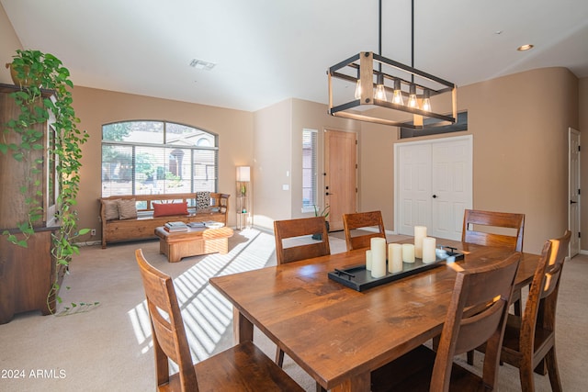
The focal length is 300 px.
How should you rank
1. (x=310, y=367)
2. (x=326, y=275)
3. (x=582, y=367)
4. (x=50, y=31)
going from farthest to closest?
(x=50, y=31) → (x=582, y=367) → (x=326, y=275) → (x=310, y=367)

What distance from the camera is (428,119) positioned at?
5.66 meters

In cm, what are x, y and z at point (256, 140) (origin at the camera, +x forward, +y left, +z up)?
(724, 91, 137)

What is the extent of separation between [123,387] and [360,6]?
3.77 meters

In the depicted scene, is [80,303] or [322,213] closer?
[80,303]

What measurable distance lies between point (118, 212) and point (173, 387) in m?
5.10

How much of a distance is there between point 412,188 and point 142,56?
533 centimetres

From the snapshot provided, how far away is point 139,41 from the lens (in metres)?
3.92

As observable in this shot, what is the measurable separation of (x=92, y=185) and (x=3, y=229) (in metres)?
3.47

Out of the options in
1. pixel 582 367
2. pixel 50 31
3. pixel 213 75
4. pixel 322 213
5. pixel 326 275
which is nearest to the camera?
pixel 326 275

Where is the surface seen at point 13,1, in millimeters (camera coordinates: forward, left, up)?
(3074, 2909, 2018)

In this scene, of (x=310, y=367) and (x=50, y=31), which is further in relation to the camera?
(x=50, y=31)

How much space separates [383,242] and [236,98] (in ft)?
18.5

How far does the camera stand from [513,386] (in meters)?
1.68

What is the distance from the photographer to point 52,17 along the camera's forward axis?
339cm

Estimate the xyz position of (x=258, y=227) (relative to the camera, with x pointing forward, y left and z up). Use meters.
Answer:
(7.09, 0.85, -0.75)

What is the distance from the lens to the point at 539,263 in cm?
128

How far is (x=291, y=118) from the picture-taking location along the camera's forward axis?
6035mm

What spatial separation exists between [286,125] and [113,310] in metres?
4.55

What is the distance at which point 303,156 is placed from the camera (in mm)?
6355

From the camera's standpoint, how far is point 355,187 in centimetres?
707

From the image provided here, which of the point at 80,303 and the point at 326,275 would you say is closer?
the point at 326,275

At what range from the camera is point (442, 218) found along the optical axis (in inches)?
222
